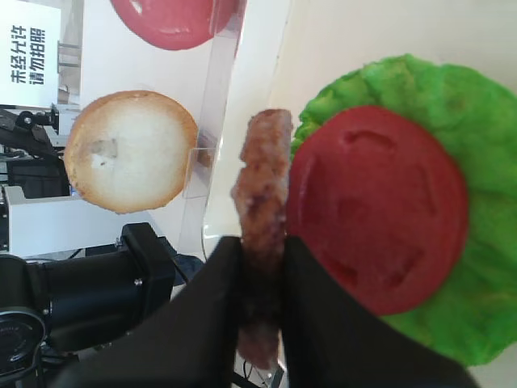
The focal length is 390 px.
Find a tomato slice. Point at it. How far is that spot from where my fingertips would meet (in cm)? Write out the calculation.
Where the fingertips would meet: pixel (259, 261), depth ≈ 12.2 cm
Tomato slice: pixel (377, 204), depth ≈ 15.1 cm
Forward = object depth - fingertip depth = 15.1 - 12.2 = 2.9 cm
Right of the fingertips ≈ 4.5 cm
Down from the fingertips ≈ -1.6 cm
Total distance = √(forward² + right² + down²) = √(2.9² + 4.5² + (-1.6)²) = 5.6 cm
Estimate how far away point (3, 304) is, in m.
0.351
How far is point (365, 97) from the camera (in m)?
0.163
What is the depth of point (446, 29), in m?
0.154
